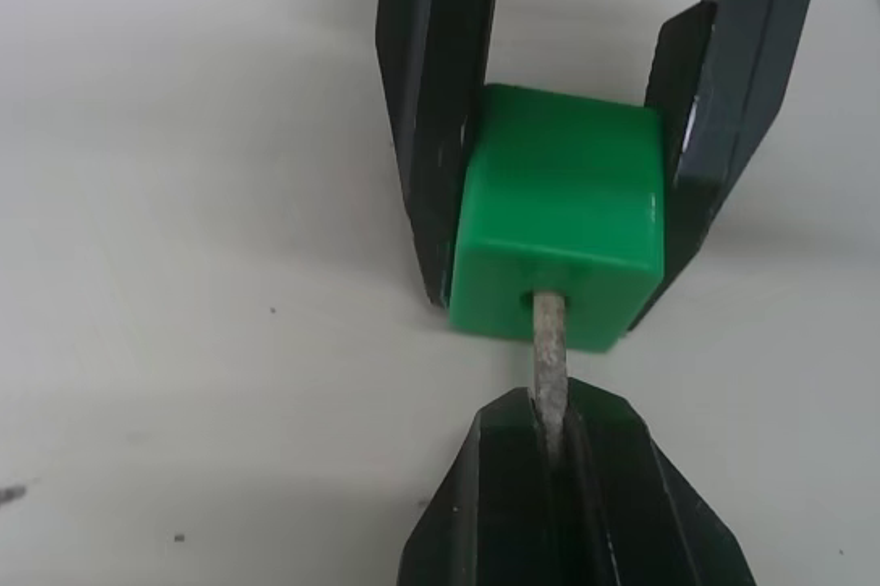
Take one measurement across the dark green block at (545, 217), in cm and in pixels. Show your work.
Real size ≈ 2.6 cm
Edge pixels: (462, 206), (664, 235)
Size in the image = √((664 − 462)² + (235 − 206)²) = 204 px
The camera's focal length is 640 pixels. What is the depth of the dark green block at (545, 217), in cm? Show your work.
Depth = focal length × real size ÷ size in the image = 640 × 2.6 ÷ 204 = 8.2 cm
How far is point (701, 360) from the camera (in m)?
0.103
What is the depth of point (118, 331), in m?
0.094
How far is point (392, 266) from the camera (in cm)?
10.4
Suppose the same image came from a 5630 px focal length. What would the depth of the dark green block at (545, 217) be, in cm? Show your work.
Depth = focal length × real size ÷ size in the image = 5630 × 2.6 ÷ 204 = 71.8 cm
